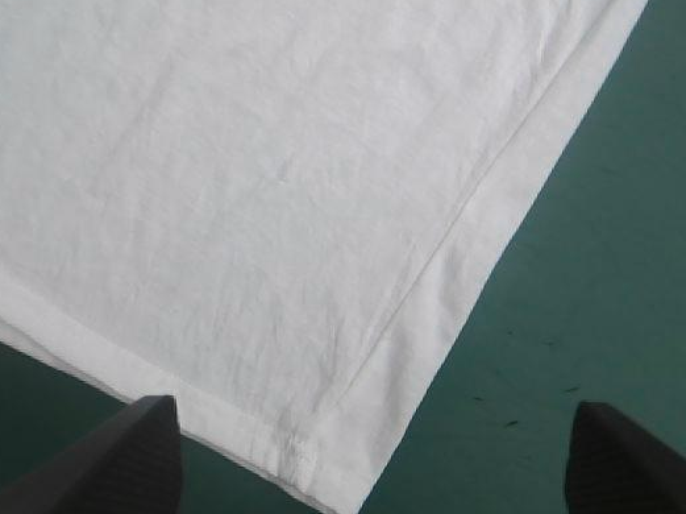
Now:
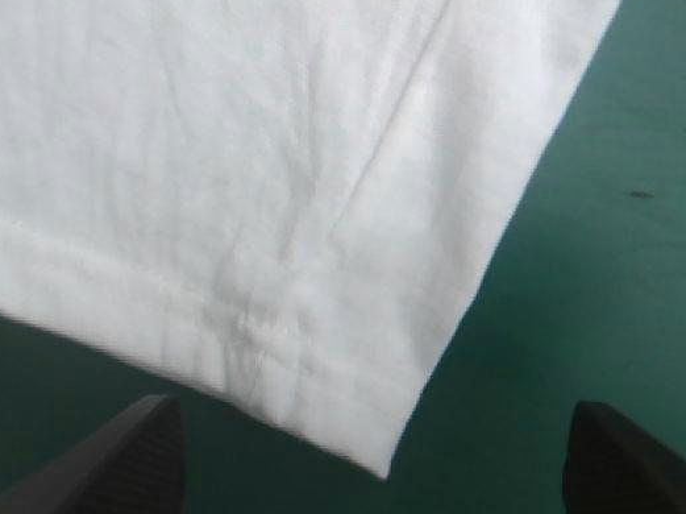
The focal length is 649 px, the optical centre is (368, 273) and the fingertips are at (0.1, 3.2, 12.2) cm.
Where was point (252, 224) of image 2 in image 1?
[300, 395]
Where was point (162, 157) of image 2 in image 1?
[264, 360]
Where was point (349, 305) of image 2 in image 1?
[342, 438]
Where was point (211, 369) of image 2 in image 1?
[272, 464]
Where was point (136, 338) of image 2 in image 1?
[238, 446]
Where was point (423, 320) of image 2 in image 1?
[376, 450]
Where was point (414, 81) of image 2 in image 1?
[381, 339]
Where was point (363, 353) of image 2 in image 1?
[346, 463]
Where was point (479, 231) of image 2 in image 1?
[405, 407]
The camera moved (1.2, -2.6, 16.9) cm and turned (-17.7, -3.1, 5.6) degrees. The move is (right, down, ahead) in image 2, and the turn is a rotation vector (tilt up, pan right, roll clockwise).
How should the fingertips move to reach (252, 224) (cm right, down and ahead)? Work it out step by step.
Match in image 1: (300, 395)
Lens distortion: small
With the camera's turn undone = (300, 395) rotated by (17.7, 3.1, -5.6) degrees = (338, 197)
Shift in x = 338 - 252 = 86 px
Pixels from centre = 338 - 368 = -30 px
Depth = (focal length * move right - pixels from centre * move ahead) / shift = (649 * 1.2 - (-30) * 16.9) / 86 = (778.8 - (-507)) / 86 = 1285.8 / 86 = 15.0 cm
Right of the camera = (x - centre x) * depth / focal length = (252 - 368) * 15.0 / 649 = -2.7 cm
Down from the camera = (y - centre y) * depth / focal length = (224 - 273) * 15.0 / 649 = -1.1 cm
From the fingertips = (right, down, depth) - fingertips = (-2.7, -1.1, 15.0) - (0.1, 3.2, 12.2) = (-2.8, -4.3, 2.8) cm
Would the fingertips close on that exact spot? no
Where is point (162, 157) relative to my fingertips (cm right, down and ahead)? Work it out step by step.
Match in image 1: (264, 360)
Lens distortion: small
With the camera's turn undone = (264, 360) rotated by (17.7, 3.1, -5.6) degrees = (299, 166)
Shift in x = 299 - 162 = 137 px
Pixels from centre = 299 - 368 = -69 px
Depth = (focal length * move right - pixels from centre * move ahead) / shift = (649 * 1.2 - (-69) * 16.9) / 137 = (778.8 - (-1166.1)) / 137 = 1944.9 / 137 = 14.2 cm
Right of the camera = (x - centre x) * depth / focal length = (162 - 368) * 14.2 / 649 = -4.5 cm
Down from the camera = (y - centre y) * depth / focal length = (157 - 273) * 14.2 / 649 = -2.5 cm
From the fingertips = (right, down, depth) - fingertips = (-4.5, -2.5, 14.2) - (0.1, 3.2, 12.2) = (-4.6, -5.7, 2.0) cm
Would the fingertips close on that exact spot? no
